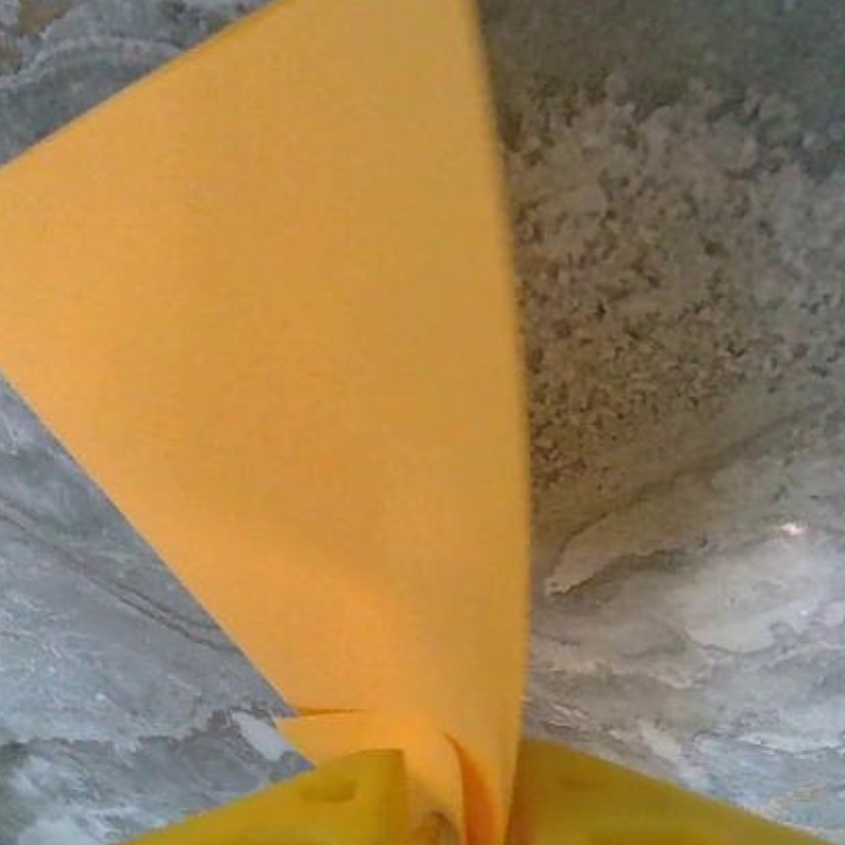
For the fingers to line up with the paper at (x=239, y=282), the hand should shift 0.9 in left.
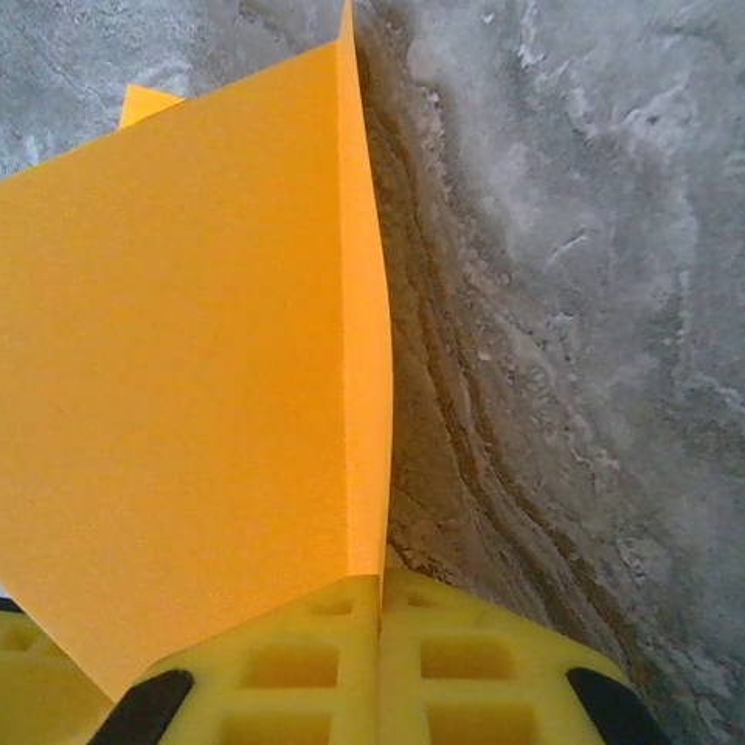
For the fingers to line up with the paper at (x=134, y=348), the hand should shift 1.6 in left.
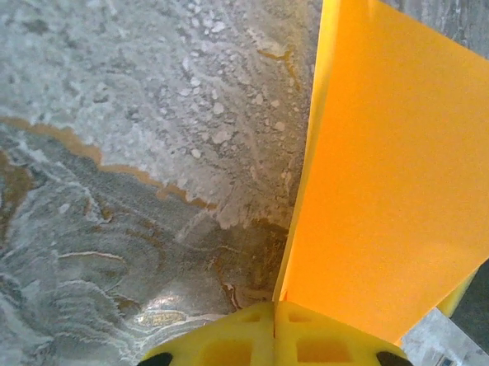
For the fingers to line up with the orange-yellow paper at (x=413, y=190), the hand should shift 2.1 in right.
